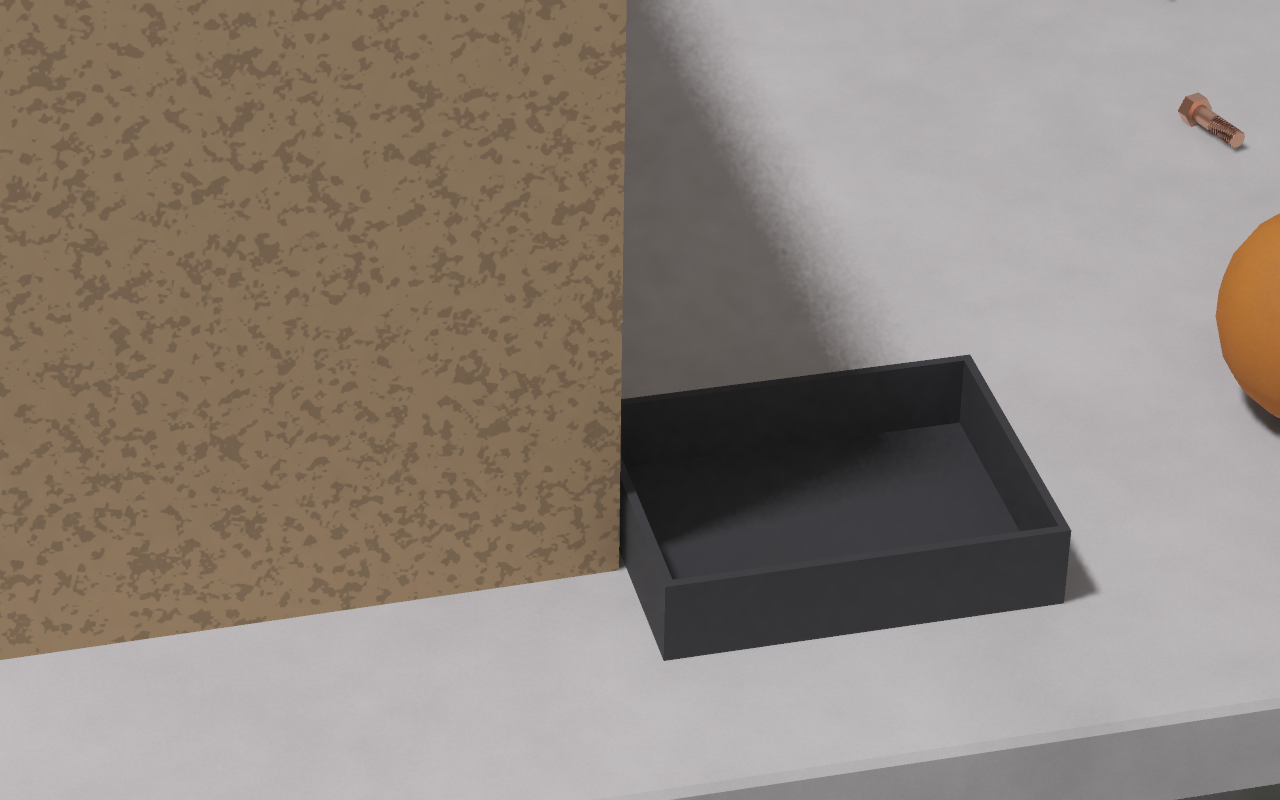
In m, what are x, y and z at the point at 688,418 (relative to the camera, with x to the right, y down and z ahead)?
(0.014, 0.005, 1.012)

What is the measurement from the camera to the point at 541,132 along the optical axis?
0.897 metres

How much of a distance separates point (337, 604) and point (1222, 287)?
0.270 metres

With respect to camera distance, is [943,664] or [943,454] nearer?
[943,664]

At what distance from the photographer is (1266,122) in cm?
118.5

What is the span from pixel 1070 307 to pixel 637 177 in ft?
0.491

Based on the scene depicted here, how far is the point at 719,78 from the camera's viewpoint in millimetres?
1204

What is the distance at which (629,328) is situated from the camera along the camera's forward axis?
1079mm

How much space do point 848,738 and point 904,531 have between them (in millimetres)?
87

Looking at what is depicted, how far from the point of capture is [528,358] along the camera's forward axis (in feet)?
3.066

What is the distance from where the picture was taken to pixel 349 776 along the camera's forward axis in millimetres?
909

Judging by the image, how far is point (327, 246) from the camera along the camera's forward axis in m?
0.900

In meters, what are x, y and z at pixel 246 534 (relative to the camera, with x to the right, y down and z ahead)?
(-0.102, 0.035, 0.943)

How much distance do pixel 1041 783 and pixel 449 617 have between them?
16.2 cm

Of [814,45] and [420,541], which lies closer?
[420,541]

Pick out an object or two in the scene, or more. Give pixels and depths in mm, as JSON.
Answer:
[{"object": "tray", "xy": [831, 508], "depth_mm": 1001}]

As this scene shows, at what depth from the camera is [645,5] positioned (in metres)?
1.245

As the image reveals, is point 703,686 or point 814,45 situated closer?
point 703,686
